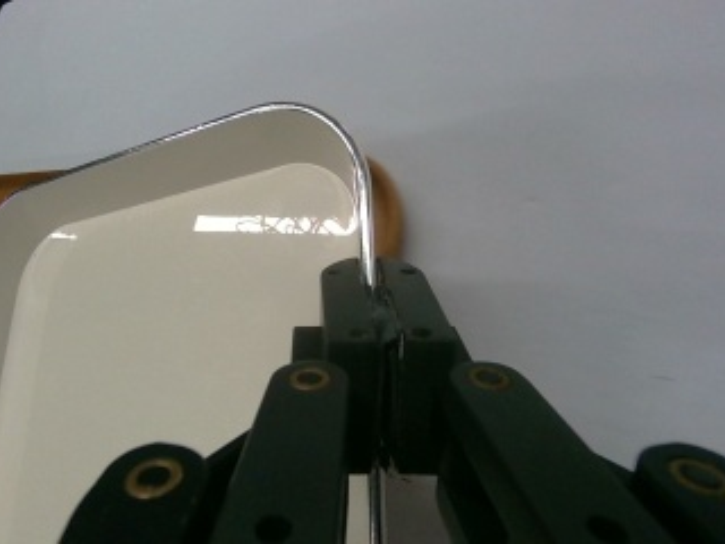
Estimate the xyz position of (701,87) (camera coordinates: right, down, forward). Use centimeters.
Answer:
(9.7, -5.3, 14.8)

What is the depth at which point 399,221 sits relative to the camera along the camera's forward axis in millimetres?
166

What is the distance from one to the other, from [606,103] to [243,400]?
5.55 inches

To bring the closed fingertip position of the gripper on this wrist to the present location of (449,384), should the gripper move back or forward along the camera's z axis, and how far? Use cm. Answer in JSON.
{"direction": "back", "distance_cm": 4.1}

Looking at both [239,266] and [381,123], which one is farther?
[381,123]

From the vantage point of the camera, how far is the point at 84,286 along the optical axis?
16.8 centimetres

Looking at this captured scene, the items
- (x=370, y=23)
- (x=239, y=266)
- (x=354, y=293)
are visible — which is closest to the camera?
(x=354, y=293)

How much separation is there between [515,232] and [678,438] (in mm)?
68

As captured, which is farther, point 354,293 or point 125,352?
point 125,352

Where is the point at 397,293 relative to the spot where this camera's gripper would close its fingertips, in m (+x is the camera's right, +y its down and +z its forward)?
(0.006, -0.002, -0.022)

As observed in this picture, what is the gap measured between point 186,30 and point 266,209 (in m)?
0.23

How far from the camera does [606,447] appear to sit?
12.8 centimetres

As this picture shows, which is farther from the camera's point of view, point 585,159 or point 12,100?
point 12,100

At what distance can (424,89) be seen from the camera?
0.639ft

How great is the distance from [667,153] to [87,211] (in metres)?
0.19

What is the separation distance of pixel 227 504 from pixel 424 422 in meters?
0.04

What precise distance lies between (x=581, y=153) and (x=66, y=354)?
18.1cm

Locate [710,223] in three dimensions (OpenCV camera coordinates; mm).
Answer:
(90, -13, 135)

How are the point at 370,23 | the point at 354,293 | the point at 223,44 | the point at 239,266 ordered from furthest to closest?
1. the point at 223,44
2. the point at 370,23
3. the point at 239,266
4. the point at 354,293

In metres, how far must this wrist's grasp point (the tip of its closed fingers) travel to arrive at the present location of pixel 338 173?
0.04

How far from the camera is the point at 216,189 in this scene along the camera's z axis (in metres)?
0.16

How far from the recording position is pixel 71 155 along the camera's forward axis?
0.32 m

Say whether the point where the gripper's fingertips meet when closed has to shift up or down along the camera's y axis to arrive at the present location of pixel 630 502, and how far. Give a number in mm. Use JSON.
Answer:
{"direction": "down", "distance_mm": 17}

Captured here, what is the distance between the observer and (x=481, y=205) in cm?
16.6

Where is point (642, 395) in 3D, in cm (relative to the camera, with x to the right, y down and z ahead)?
(6.9, 3.1, 12.8)

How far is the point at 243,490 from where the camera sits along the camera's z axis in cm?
5.0

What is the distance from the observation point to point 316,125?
4.74 inches
